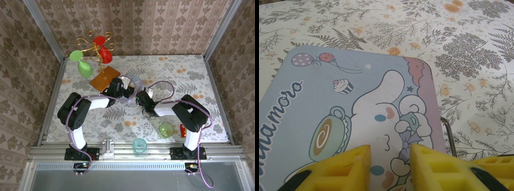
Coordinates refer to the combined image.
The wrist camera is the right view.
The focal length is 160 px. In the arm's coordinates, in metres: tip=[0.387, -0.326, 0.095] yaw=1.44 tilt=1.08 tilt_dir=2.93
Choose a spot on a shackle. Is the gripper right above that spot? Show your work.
Shackle: pixel (449, 135)
Going straight down, the gripper lands at: (390, 153)
Offset right in the image ≈ 0.082 m
Offset up in the image ≈ 0.042 m
Image right, in the arm's axes = (cos(yaw), sin(yaw)) = (cos(1.44), sin(1.44)) = (0.130, 0.991)
Image up, in the arm's axes = (-sin(yaw), cos(yaw)) = (-0.991, 0.130)
Move = offset right × image right + offset up × image up = 0.082 × (0.130, 0.991) + 0.042 × (-0.991, 0.130) = (-0.031, 0.087) m
New position = tip + move = (0.387, -0.326) + (-0.031, 0.087) = (0.356, -0.239) m
Length of the move = √((-0.031)² + 0.087²) = 0.092 m
Lined up (within 0.02 m)? 0.092 ≥ 0.02, so no
